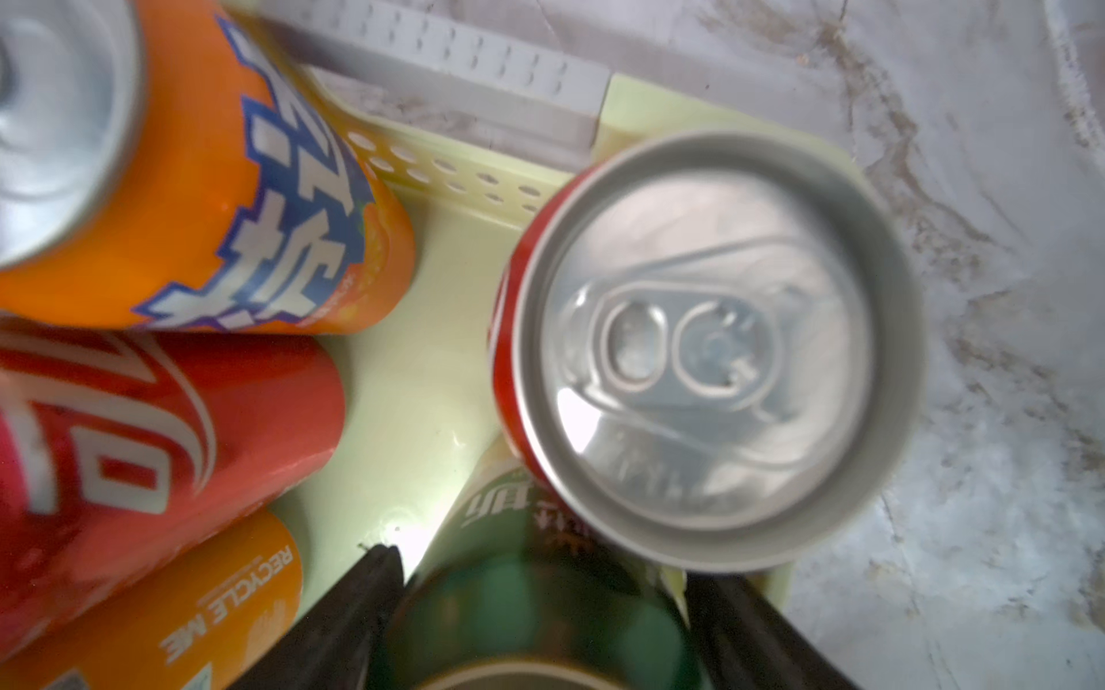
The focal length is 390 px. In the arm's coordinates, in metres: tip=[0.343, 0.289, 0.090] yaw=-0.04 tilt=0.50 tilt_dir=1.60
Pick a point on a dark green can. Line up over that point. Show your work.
Dark green can: at (538, 621)
Spot straight below the gripper: (553, 475)
Gap right in the image ≈ 0.000 m
Gap up in the image ≈ 0.011 m, after correcting for the viewing angle (in raw pixels, the point is below the landing spot)
Image right, in the arm's axes = (cos(yaw), sin(yaw)) = (cos(-0.04), sin(-0.04)) = (0.999, -0.040)
Image up, in the arm's axes = (-sin(yaw), cos(yaw)) = (0.040, 0.999)
Move = gap right × image right + gap up × image up = 0.000 × (0.999, -0.040) + 0.011 × (0.040, 0.999) = (0.000, 0.011) m
Target = tip + move = (0.343, 0.289) + (0.000, 0.011) = (0.343, 0.300) m
Distance to move = √(0.000² + 0.011²) = 0.011 m
Lined up to begin with (within 0.02 m)? 0.011 < 0.02, so yes
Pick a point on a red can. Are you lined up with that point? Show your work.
Red can: at (705, 347)
Spot straight below the gripper: (553, 475)
Gap right in the image ≈ 0.022 m
Gap up in the image ≈ 0.048 m
Image right, in the arm's axes = (cos(yaw), sin(yaw)) = (cos(-0.04), sin(-0.04)) = (0.999, -0.040)
Image up, in the arm's axes = (-sin(yaw), cos(yaw)) = (0.040, 0.999)
Move = gap right × image right + gap up × image up = 0.022 × (0.999, -0.040) + 0.048 × (0.040, 0.999) = (0.024, 0.047) m
Target = tip + move = (0.343, 0.289) + (0.024, 0.047) = (0.367, 0.336) m
Distance to move = √(0.024² + 0.047²) = 0.053 m
Lined up (within 0.02 m)? 0.053 ≥ 0.02, so no
